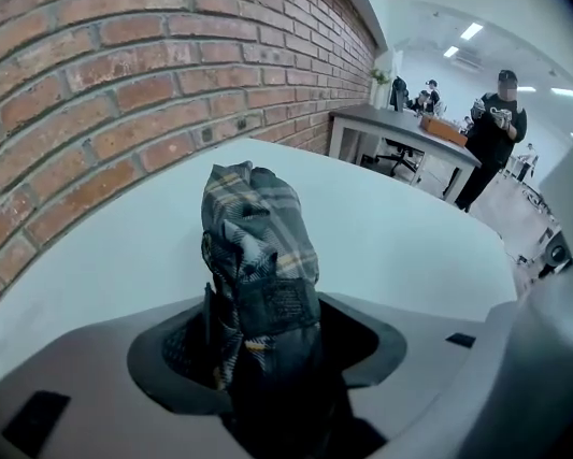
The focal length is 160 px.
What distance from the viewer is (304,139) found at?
27.48 inches

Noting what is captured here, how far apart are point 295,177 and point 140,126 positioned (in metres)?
0.303

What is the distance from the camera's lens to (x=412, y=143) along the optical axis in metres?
0.643

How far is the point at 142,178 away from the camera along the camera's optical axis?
245mm

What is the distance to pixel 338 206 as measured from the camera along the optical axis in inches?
8.41

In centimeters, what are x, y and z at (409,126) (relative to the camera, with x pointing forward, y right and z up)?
(71.4, 71.4, 56.9)

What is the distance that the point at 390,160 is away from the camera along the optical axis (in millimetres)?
2166

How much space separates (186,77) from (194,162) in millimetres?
182

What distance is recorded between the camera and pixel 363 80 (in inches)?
42.93

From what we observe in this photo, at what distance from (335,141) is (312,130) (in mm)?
266

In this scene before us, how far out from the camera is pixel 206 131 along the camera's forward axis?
0.314 m

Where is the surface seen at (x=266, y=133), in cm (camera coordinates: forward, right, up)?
(47.9, -6.3, 31.5)

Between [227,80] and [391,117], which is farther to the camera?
[391,117]

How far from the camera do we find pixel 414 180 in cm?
158.9

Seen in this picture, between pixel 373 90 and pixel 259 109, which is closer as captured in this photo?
pixel 259 109

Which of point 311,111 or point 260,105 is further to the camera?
point 311,111

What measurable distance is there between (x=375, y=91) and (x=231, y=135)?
1527 millimetres
